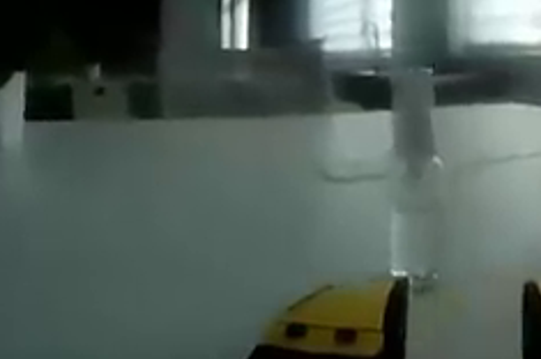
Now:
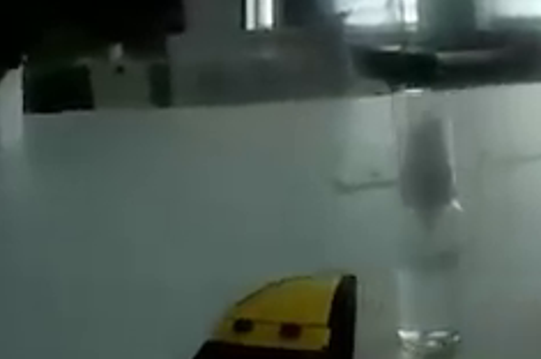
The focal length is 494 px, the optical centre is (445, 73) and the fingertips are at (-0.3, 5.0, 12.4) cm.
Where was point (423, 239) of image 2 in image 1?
[410, 188]
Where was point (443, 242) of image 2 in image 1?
[427, 194]
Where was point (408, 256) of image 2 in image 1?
[397, 202]
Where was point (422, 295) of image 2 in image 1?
[410, 238]
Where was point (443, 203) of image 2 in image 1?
[428, 157]
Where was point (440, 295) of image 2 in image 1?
[426, 237]
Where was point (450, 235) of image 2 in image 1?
[433, 190]
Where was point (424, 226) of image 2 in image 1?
[412, 177]
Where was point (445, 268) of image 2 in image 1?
[429, 215]
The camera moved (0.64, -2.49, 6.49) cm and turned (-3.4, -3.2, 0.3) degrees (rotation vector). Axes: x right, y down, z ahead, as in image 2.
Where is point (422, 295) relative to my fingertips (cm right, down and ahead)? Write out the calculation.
Same point in image 1: (410, 238)
Lens distortion: too large to triangulate
Depth ≈ 20.9 cm
Right of the camera ≈ -1.1 cm
Down from the camera ≈ 10.1 cm
From the fingertips = (right, down, depth) - fingertips = (-1.1, 10.1, 20.9) - (-0.3, 5.0, 12.4) = (-0.8, 5.1, 8.5) cm
Would the fingertips close on that exact spot? no
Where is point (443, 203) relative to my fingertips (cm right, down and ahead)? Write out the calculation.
Same point in image 1: (428, 157)
Lens distortion: small
Corrected for the turn = (428, 157) rotated by (3.4, 3.2, -0.3) degrees = (456, 127)
Parallax in y = 127 - 203 = -76 px
Pixels from centre = 127 - 73 = 54 px
Depth = (focal length · move down - pixels from centre · move ahead) / parallax = (494 · (-2.49) - 54 · 6.49) / (-76) = (-1230.06 - 350.46) / (-76) = -1580.52 / (-76) = 20.8 cm
Right of the camera = (x - centre x) · depth / focal length = (443 - 445) · 20.8 / 494 = -0.1 cm
Down from the camera = (y - centre y) · depth / focal length = (203 - 73) · 20.8 / 494 = 5.5 cm
From the fingertips = (right, down, depth) - fingertips = (-0.1, 5.5, 20.8) - (-0.3, 5.0, 12.4) = (0.2, 0.5, 8.4) cm
Would the fingertips close on that exact spot? no
